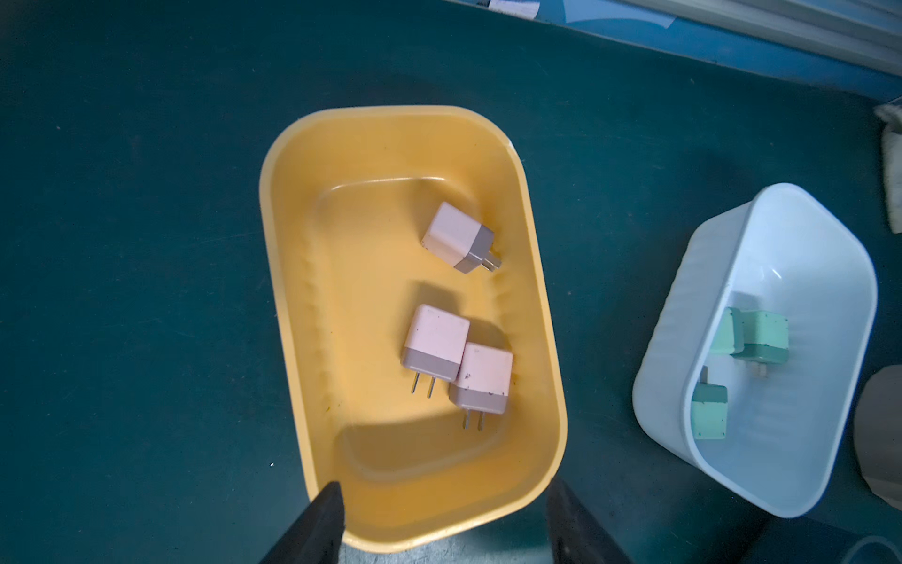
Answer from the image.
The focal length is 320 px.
- Which half of the picture would contain the part of the yellow box located at (x=292, y=245), left or right, after a flip that keeps the left and right edges where they are?
[1] right
[2] left
- [2] left
- Pushing the white box located at (x=673, y=342) leftward: does that bring it nearer the image centre?
[1] no
[2] yes
- [2] yes
- Of the two sideways gaps around the yellow box located at (x=292, y=245), is the gap to the left border the larger one?
[1] no
[2] yes
- [1] no
